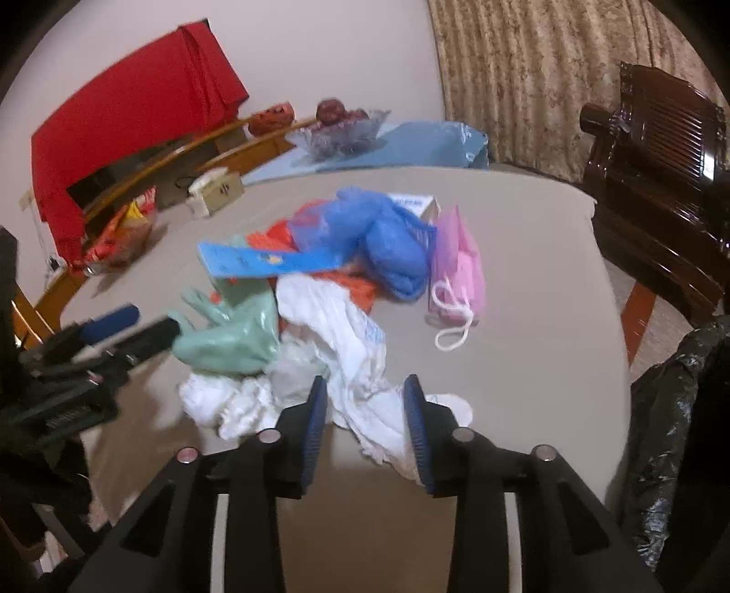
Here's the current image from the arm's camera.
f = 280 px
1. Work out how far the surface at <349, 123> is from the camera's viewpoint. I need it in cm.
Looks like 49.2 cm.
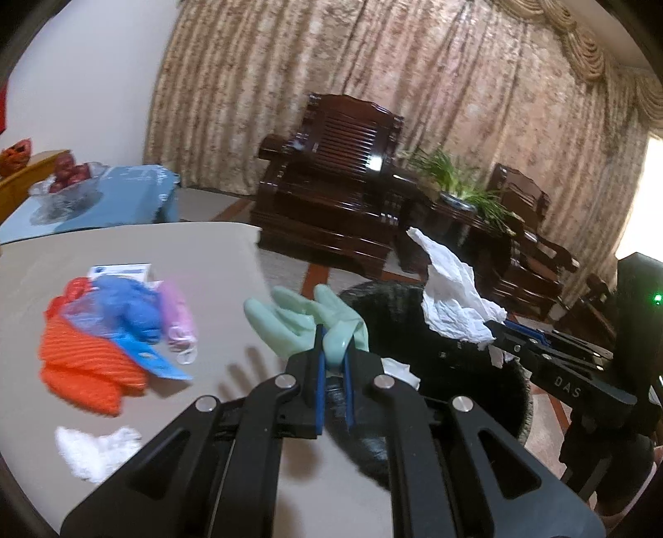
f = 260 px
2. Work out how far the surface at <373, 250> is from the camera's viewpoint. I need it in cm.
Looks like 136.0 cm.
